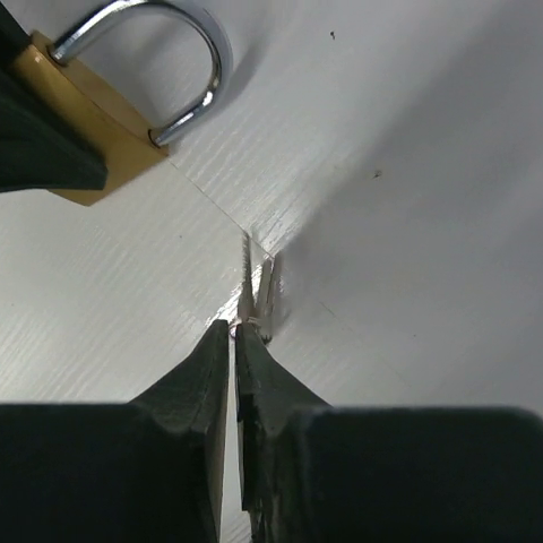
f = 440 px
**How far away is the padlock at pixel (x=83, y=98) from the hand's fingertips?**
3.8 inches.

